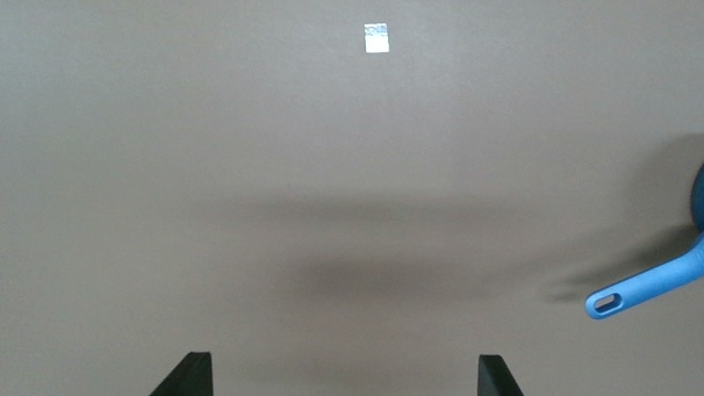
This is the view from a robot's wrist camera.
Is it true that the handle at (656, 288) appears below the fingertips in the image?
no
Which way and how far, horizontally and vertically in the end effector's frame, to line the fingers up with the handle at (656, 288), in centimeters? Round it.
right by 29 centimeters, then down by 6 centimeters
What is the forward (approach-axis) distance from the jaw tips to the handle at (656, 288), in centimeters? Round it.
28 centimeters
